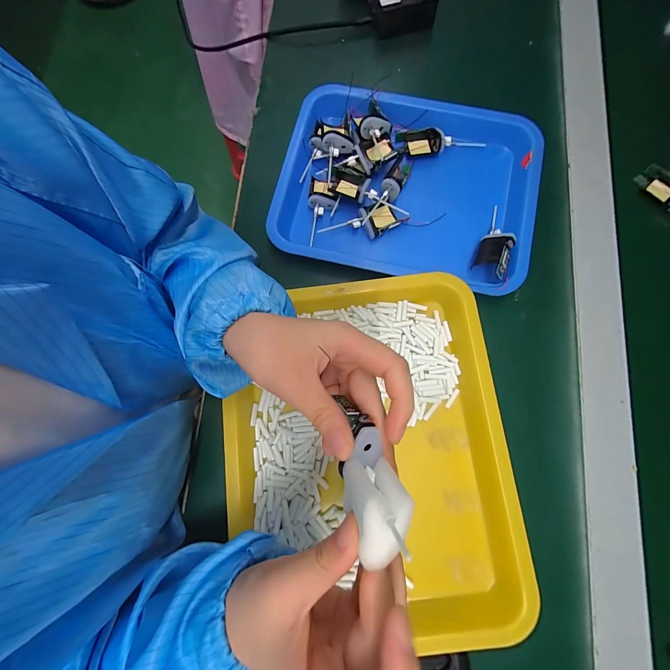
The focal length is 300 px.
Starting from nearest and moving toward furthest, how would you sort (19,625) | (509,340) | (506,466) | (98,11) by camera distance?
(19,625)
(506,466)
(509,340)
(98,11)

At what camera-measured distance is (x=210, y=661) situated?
16.0cm

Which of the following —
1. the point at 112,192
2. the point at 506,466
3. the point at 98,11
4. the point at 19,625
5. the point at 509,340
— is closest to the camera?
the point at 19,625

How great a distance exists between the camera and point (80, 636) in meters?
0.18

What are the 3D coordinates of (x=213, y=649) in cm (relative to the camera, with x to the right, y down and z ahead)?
(-6.6, 17.1, 16.1)

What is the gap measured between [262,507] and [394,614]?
7.94 inches

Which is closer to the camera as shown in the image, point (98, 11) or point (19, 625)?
point (19, 625)

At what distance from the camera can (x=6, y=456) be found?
0.14 metres

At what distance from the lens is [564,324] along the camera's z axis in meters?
0.32

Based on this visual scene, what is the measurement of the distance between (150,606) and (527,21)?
73.9 cm

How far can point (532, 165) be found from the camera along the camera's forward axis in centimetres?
33.9

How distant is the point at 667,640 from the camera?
10.96 inches

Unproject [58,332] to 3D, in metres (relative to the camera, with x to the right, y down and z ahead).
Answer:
(-0.139, -0.001, 0.149)

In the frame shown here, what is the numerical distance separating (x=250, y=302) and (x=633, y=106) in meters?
0.84

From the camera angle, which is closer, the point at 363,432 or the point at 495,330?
the point at 363,432

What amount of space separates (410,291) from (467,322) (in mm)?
68

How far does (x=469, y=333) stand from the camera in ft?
1.03

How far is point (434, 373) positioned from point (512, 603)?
20.1 cm

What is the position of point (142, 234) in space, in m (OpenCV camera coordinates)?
(-0.149, -0.078, 0.229)

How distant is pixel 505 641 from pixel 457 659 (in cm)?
5.5

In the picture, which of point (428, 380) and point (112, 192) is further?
point (428, 380)

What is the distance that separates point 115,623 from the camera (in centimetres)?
22.2

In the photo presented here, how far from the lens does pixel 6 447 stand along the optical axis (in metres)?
0.14
